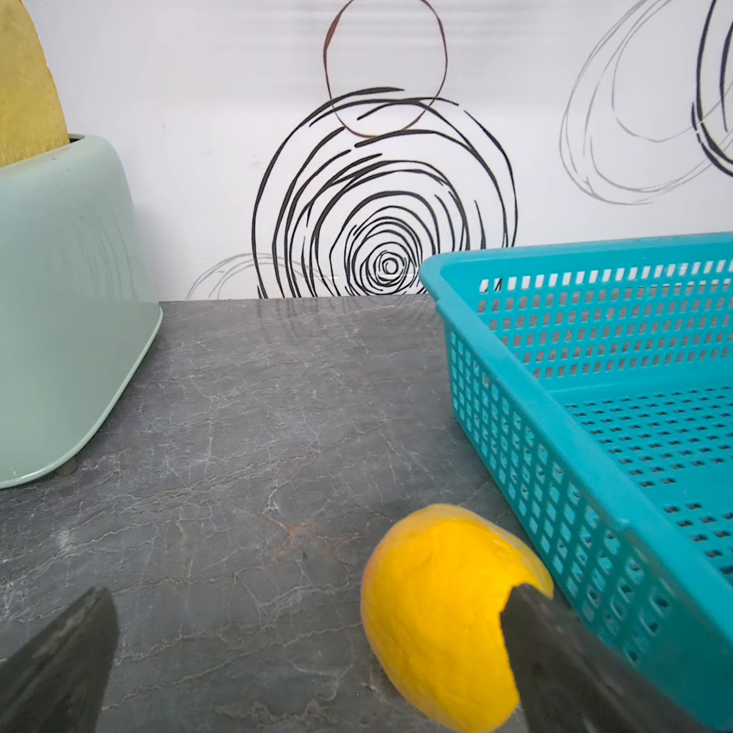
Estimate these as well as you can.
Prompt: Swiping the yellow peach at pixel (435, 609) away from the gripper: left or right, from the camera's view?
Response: right

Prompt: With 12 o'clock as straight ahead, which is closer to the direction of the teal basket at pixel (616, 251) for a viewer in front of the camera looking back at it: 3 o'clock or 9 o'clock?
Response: 9 o'clock

